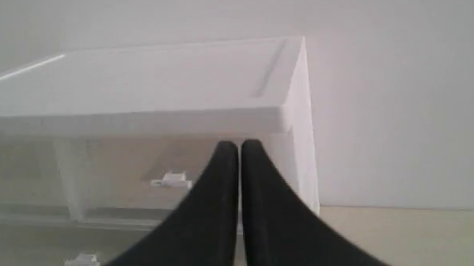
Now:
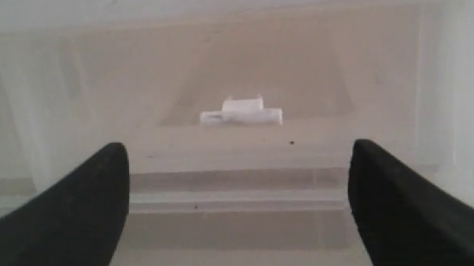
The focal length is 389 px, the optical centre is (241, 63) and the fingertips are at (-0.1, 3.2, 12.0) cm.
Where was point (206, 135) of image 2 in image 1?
[156, 190]
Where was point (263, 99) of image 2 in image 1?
[185, 173]
